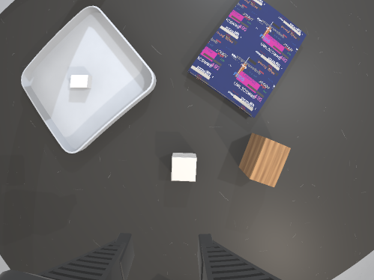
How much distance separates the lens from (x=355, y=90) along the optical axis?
0.369 metres

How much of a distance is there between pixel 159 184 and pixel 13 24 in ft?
1.661

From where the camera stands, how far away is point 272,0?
34.6 centimetres

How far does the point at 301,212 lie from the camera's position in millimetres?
404

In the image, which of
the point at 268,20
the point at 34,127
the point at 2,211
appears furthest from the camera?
the point at 2,211

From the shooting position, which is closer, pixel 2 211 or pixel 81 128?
pixel 81 128

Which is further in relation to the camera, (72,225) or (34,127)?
(72,225)

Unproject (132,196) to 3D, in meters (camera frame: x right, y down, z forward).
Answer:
(-0.103, 0.108, 0.395)

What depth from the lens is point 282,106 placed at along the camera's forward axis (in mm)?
374

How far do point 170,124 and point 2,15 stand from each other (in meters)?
0.516

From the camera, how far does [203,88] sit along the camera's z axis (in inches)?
14.54

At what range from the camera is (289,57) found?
13.52 inches

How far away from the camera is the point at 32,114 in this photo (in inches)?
14.58

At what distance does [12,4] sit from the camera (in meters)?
0.331

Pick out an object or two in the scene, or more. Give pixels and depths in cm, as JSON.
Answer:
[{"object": "block", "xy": [184, 167], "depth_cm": 34.7}, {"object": "tray", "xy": [95, 59], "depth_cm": 35.6}, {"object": "book", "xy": [248, 54], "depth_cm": 34.3}]

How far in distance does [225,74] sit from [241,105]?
59 millimetres

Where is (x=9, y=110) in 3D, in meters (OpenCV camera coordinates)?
(-0.397, -0.074, 0.367)

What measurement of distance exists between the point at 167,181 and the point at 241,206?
155 mm
